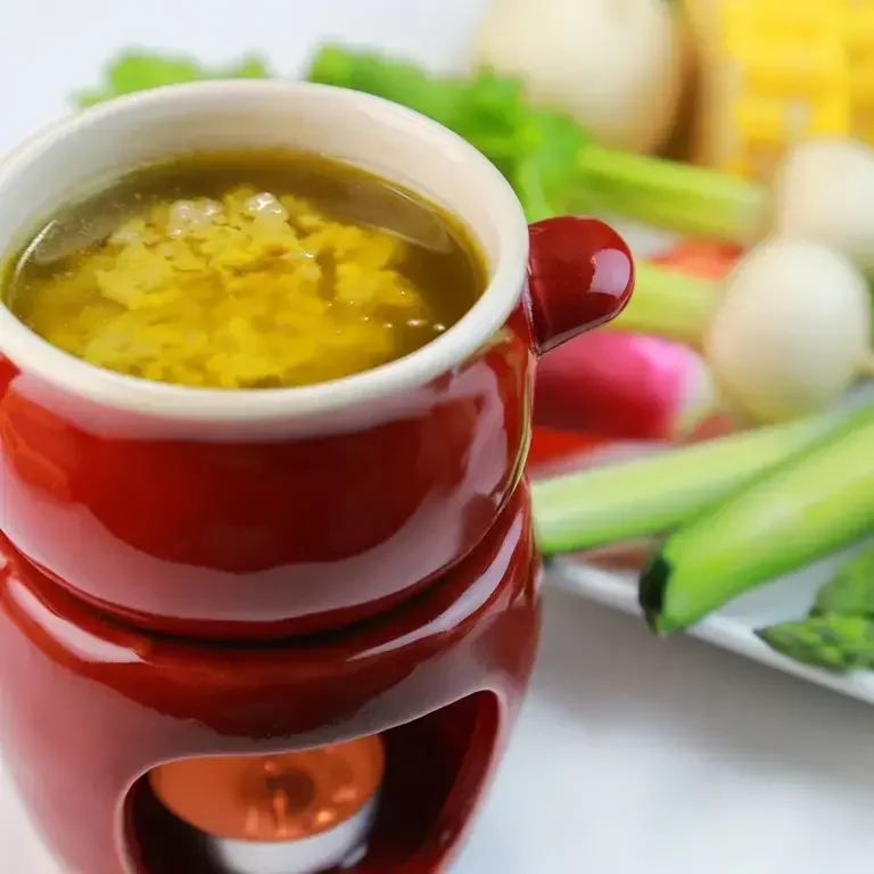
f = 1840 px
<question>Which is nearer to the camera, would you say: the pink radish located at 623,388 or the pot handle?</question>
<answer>The pot handle</answer>
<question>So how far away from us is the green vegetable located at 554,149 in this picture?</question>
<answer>About 454 millimeters</answer>
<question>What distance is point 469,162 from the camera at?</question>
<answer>About 277 millimeters</answer>
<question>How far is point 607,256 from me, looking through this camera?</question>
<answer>About 278 millimeters</answer>
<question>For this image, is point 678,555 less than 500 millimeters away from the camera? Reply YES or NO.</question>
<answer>YES</answer>
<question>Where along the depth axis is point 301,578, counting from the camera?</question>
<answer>About 254 millimeters</answer>
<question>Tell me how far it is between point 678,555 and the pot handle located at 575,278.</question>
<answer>About 96 millimeters</answer>
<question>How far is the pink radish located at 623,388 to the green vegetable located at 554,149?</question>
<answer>About 68 millimeters</answer>
